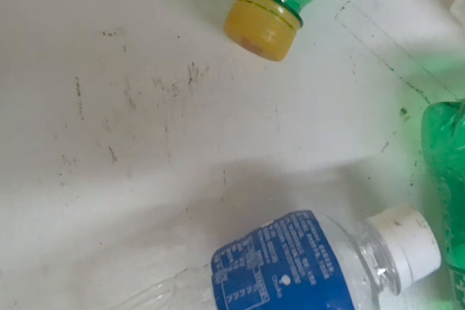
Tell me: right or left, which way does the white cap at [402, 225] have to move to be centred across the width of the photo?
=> left
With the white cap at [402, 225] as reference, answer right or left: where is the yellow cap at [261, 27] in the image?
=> left
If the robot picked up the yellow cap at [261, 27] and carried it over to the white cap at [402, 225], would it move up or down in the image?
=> down
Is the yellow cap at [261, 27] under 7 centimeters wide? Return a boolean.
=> true
